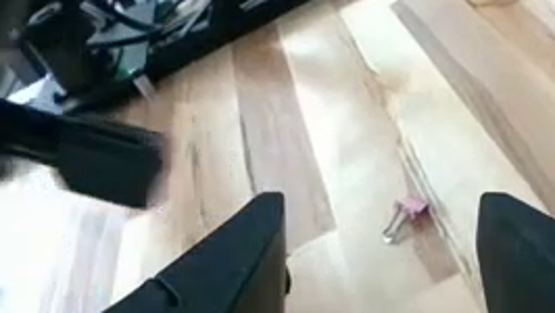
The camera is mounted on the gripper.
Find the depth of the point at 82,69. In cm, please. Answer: 62.9 centimeters
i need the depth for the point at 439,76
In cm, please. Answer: 40.3 centimeters
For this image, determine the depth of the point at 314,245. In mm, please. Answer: 343 millimeters
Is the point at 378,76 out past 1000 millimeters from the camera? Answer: no
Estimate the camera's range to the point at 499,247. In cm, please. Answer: 9.3 centimeters
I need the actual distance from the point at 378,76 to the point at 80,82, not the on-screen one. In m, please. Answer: 0.315 meters
